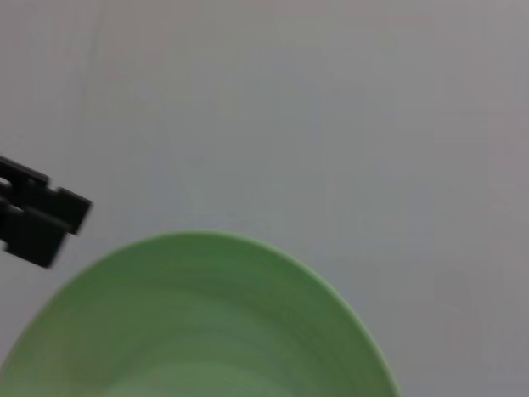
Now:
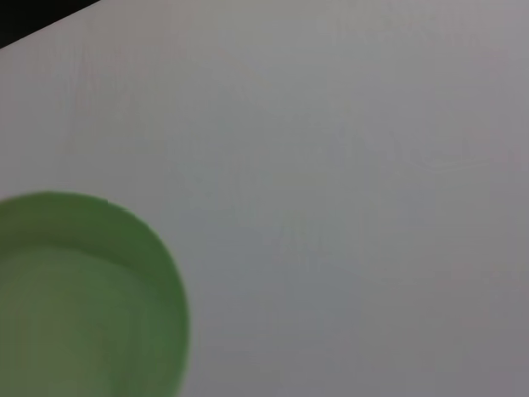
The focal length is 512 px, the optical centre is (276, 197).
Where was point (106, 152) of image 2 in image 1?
out of view
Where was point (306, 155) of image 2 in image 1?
out of view
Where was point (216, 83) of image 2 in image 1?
out of view
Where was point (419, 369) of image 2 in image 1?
out of view
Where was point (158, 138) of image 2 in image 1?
out of view
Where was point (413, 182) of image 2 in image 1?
out of view
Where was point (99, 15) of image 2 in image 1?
out of view
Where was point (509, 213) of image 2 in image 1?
out of view
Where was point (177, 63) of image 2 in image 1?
out of view
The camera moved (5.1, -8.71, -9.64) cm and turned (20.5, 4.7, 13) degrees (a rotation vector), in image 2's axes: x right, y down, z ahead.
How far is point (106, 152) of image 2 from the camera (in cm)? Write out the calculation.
Match in image 1: out of view, so can't triangulate
Estimated depth ≈ 64.3 cm
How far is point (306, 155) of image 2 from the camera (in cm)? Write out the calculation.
Match in image 1: out of view, so can't triangulate
Estimated depth ≈ 58.2 cm
